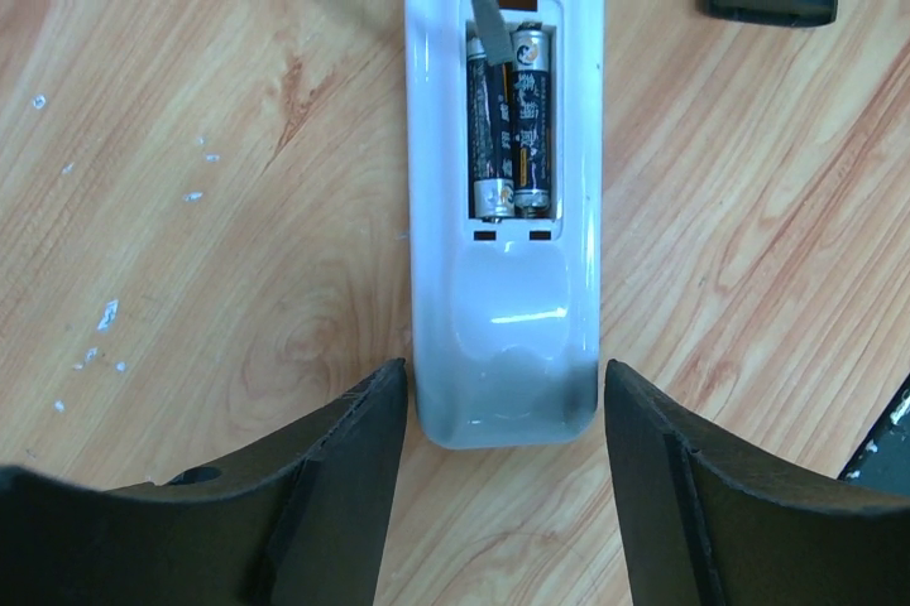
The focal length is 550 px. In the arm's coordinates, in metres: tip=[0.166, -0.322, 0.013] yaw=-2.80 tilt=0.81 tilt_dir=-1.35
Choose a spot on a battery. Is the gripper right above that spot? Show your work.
Battery: pixel (485, 76)
Going straight down, the gripper lands at: (504, 372)
Offset right in the picture ≈ -0.006 m
Offset up in the picture ≈ 0.074 m
Picture right, in the arm's axes = (cos(yaw), sin(yaw)) = (cos(-2.80), sin(-2.80)) = (-0.942, -0.335)
Picture up, in the arm's axes = (-sin(yaw), cos(yaw)) = (0.335, -0.942)
Move = offset right * picture right + offset up * picture up = -0.006 * (-0.942, -0.335) + 0.074 * (0.335, -0.942) = (0.030, -0.068) m
Target = tip + move = (0.166, -0.322) + (0.030, -0.068) = (0.196, -0.390) m
Length of the move = sqrt(0.030^2 + (-0.068)^2) = 0.074 m
Lined up (within 0.02 m)? 0.074 >= 0.02, so no
